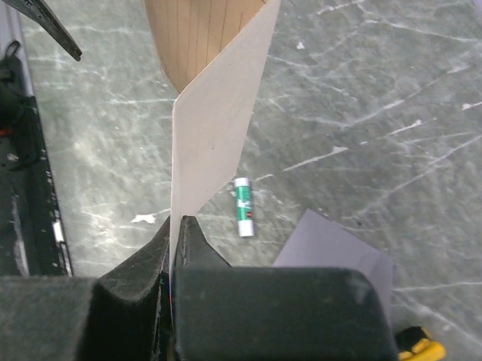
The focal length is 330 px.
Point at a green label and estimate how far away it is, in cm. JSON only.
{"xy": [242, 191], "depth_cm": 45.9}
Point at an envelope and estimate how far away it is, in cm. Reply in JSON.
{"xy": [321, 246], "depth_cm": 44.8}
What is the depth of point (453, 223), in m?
0.439
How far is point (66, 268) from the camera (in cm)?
47.9
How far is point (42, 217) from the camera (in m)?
0.500
